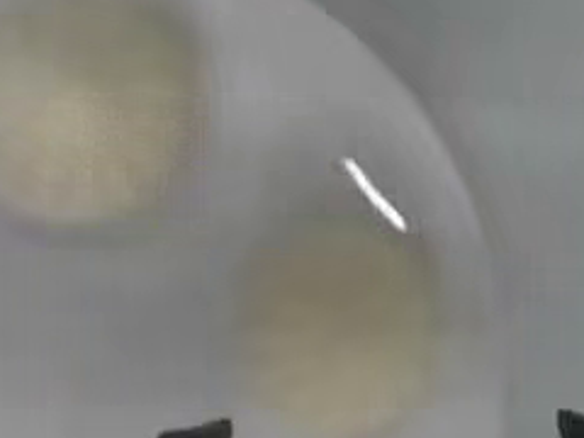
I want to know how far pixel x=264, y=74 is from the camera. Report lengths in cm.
32.8 cm.
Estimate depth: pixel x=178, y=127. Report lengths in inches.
12.7 in.
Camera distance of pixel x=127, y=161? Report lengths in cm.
31.6 cm.
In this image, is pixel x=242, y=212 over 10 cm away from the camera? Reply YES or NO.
YES.
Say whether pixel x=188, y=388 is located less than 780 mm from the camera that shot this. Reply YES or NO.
YES.
